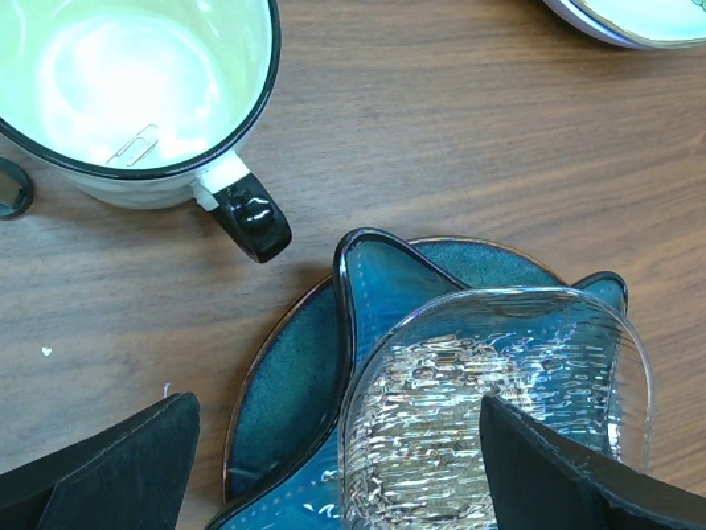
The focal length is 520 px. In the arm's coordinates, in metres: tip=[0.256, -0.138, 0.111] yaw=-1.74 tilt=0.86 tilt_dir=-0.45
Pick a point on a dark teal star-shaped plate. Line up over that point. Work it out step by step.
Dark teal star-shaped plate: at (292, 397)
Spot straight below the gripper: (290, 374)
Gap right in the picture ≈ 0.002 m
Gap up in the picture ≈ -0.010 m
Picture right, in the arm's axes = (cos(yaw), sin(yaw)) = (cos(-1.74), sin(-1.74)) = (-0.168, -0.986)
Picture up, in the arm's axes = (-sin(yaw), cos(yaw)) = (0.986, -0.168)
Move = gap right * picture right + gap up * picture up = 0.002 * (-0.168, -0.986) + (-0.010) * (0.986, -0.168) = (-0.010, 0.000) m
Goal = tip + move = (0.256, -0.138) + (-0.010, 0.000) = (0.246, -0.138) m
Distance to move = sqrt((-0.010)^2 + 0.000^2) = 0.010 m
Lined up already (within 0.02 m)? 0.010 < 0.02, so yes
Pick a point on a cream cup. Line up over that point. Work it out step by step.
Cream cup: at (107, 91)
Spot straight below the gripper: (290, 374)
Gap right in the picture ≈ -0.071 m
Gap up in the picture ≈ 0.115 m
Picture right, in the arm's axes = (cos(yaw), sin(yaw)) = (cos(-1.74), sin(-1.74)) = (-0.168, -0.986)
Picture up, in the arm's axes = (-sin(yaw), cos(yaw)) = (0.986, -0.168)
Move = gap right * picture right + gap up * picture up = -0.071 * (-0.168, -0.986) + 0.115 * (0.986, -0.168) = (0.125, 0.051) m
Goal = tip + move = (0.256, -0.138) + (0.125, 0.051) = (0.381, -0.087) m
Distance to move = sqrt(0.125^2 + 0.051^2) = 0.135 m
Lined up already (within 0.02 m)? 0.135 >= 0.02, so no
